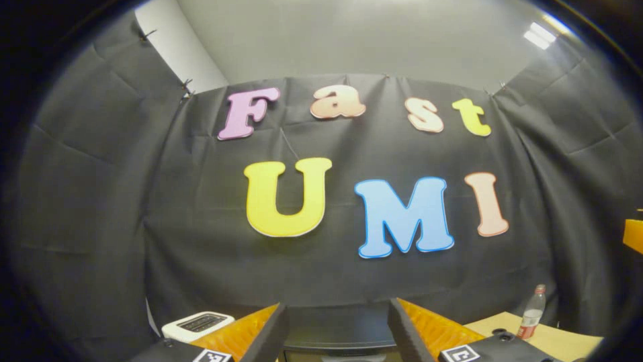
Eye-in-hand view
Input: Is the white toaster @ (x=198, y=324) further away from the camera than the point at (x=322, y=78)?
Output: no
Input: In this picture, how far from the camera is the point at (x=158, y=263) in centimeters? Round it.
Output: 64
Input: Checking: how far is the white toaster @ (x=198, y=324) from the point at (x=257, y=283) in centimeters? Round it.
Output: 29
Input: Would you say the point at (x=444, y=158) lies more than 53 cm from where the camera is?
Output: yes
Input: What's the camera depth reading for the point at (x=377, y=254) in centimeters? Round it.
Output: 68
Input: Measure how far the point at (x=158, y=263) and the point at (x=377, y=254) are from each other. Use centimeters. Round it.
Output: 89
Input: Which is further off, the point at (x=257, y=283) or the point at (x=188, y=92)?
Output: point at (x=188, y=92)
